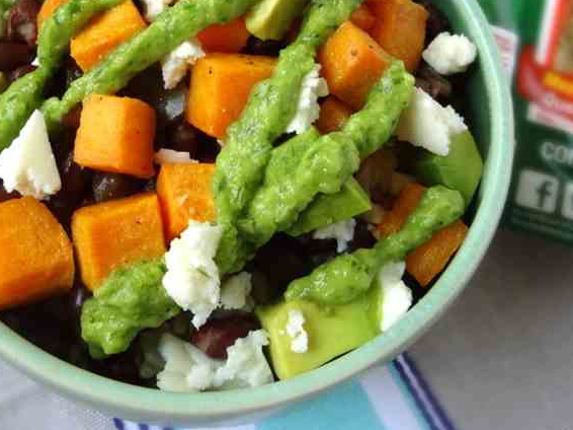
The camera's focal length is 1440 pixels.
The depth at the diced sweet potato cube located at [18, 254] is 31 cm.
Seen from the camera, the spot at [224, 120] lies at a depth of 31 cm.
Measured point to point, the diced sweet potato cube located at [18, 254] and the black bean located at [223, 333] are 5 cm apart.
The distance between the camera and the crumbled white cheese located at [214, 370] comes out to 31 cm.
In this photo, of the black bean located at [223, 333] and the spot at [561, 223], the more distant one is the spot at [561, 223].
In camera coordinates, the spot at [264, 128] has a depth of 30 cm.
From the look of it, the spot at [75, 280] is 32 cm from the camera.
